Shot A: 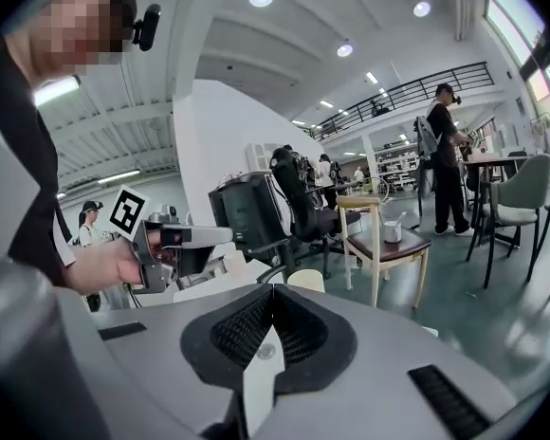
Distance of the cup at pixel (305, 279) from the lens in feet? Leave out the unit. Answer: 1.1
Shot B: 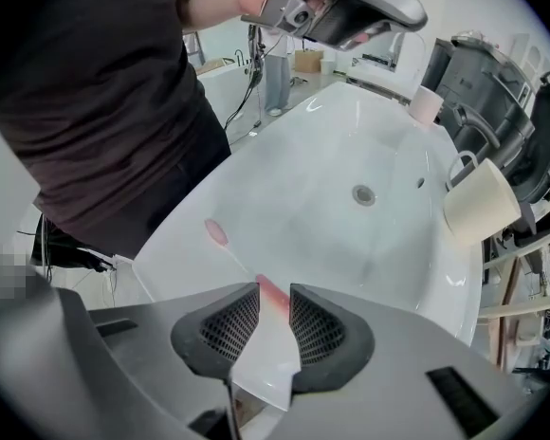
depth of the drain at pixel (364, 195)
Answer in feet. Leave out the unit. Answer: 0.9
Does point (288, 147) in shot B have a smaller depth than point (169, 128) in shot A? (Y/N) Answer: Y
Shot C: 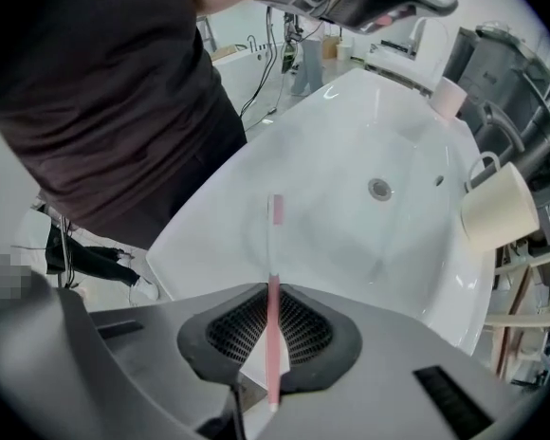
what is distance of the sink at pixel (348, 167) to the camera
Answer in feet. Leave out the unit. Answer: 0.8
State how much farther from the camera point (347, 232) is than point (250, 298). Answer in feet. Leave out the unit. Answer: 0.5
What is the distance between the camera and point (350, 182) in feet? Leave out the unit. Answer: 0.8
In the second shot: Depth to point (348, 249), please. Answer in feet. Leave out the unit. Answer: 0.8
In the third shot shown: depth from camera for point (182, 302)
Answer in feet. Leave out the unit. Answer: 0.2
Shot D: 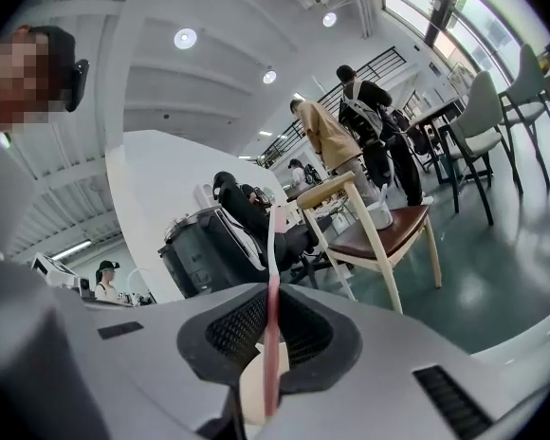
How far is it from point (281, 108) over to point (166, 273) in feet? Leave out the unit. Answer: 22.7
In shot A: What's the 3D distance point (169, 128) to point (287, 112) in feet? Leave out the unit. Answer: 18.6
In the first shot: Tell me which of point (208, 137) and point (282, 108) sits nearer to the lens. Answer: point (208, 137)
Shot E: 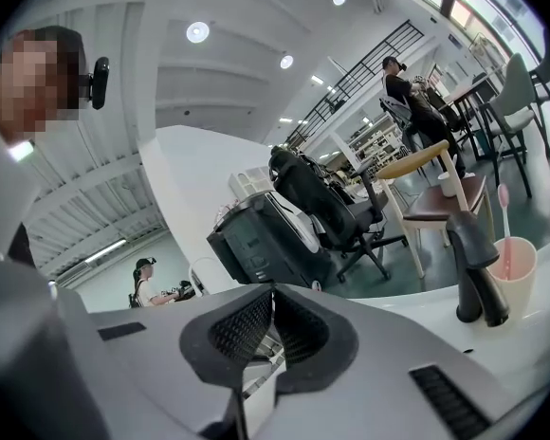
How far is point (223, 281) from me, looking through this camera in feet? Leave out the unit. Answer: 4.0
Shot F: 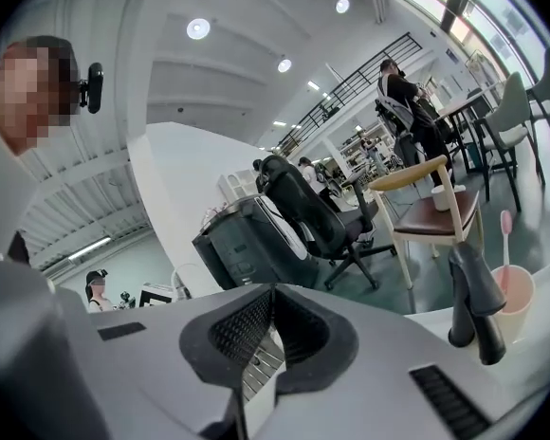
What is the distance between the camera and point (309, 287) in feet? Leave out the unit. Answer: 4.0
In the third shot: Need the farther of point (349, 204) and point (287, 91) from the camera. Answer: point (287, 91)
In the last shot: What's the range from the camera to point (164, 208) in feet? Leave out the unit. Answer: 3.6
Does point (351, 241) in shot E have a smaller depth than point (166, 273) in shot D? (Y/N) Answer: Y
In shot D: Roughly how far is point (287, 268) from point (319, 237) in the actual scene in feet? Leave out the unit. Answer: 1.4
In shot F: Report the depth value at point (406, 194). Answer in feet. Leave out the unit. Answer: 5.6
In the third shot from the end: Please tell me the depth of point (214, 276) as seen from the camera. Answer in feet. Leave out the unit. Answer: 3.5
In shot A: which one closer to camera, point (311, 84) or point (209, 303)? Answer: point (209, 303)
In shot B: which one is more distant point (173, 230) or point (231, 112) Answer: point (231, 112)
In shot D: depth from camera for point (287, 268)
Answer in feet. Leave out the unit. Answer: 3.3
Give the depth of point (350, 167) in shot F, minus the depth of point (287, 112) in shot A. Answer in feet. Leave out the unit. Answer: -2.9
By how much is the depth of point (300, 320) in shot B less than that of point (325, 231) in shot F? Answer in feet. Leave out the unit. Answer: 2.7
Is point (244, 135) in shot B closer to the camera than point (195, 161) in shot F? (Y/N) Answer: Y
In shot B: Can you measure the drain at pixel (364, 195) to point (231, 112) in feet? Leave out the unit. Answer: 6.8
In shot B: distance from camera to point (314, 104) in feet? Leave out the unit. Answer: 0.9
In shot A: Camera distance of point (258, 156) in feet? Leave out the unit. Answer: 8.6
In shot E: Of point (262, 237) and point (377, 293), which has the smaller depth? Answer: point (377, 293)
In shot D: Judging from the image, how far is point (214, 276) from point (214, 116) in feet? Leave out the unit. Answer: 21.5
